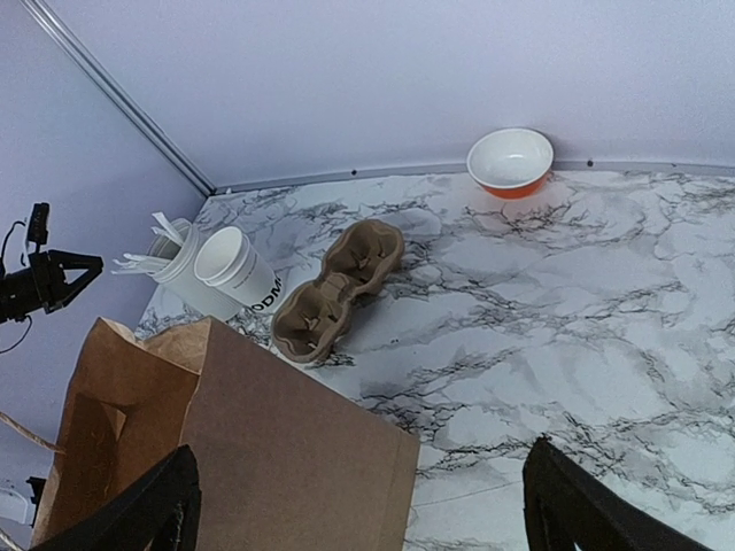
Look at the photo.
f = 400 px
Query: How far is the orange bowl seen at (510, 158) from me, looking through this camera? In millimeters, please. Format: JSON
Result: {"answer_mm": 513}
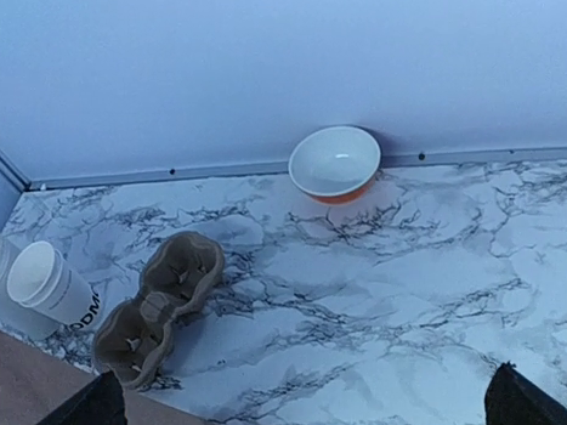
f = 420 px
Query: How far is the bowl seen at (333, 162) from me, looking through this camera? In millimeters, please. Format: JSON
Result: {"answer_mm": 561}
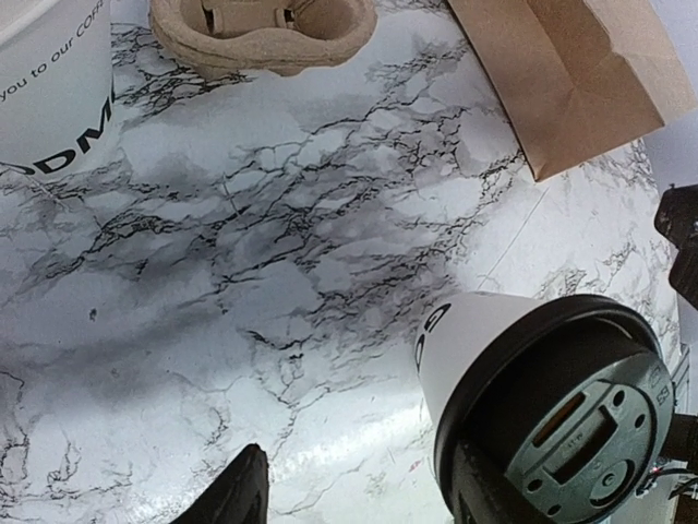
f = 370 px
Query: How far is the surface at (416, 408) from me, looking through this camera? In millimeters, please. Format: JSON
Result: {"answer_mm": 200}
